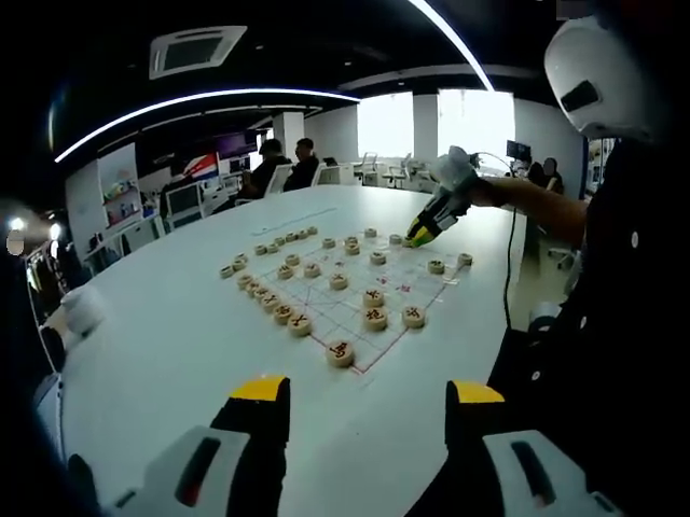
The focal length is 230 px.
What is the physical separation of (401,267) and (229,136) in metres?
3.366

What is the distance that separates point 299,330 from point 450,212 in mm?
307

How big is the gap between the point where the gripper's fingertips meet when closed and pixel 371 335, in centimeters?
11.1

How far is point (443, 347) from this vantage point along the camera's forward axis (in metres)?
0.213

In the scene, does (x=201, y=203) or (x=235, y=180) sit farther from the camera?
(x=235, y=180)

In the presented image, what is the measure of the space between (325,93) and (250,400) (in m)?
5.501

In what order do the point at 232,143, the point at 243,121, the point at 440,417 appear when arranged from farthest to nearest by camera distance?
the point at 243,121 → the point at 232,143 → the point at 440,417

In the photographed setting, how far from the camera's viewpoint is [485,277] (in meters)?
0.324

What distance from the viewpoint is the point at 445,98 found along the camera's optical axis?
10.827 feet

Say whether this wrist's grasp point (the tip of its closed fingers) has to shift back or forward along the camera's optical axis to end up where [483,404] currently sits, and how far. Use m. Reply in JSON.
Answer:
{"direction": "back", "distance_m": 0.051}

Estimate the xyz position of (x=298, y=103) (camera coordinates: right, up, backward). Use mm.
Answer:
(-1642, 4470, -4366)

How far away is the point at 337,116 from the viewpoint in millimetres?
4896

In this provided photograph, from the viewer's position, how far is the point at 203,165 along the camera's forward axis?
446.1cm

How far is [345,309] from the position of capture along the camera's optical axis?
27.4 centimetres

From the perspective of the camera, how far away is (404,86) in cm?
353.5

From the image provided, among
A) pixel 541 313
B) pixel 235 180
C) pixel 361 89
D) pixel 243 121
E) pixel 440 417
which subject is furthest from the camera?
pixel 243 121

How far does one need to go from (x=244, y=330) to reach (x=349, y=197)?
0.750 meters

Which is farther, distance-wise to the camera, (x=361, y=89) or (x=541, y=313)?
(x=361, y=89)

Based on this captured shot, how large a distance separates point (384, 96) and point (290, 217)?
17.282ft

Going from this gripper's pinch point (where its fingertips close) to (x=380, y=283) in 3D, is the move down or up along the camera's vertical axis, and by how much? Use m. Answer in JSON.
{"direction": "up", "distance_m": 0.043}

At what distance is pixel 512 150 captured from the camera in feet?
9.548

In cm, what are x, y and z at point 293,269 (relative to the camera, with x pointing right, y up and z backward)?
(-11.4, 1.4, -36.8)

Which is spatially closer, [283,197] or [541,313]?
[541,313]

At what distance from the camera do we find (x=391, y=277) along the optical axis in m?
0.335

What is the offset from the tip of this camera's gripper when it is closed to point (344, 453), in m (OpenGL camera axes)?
(-0.010, -0.076, -0.003)

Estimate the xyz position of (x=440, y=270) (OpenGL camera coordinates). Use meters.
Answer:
(0.121, 0.012, -0.337)

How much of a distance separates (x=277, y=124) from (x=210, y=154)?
2045mm
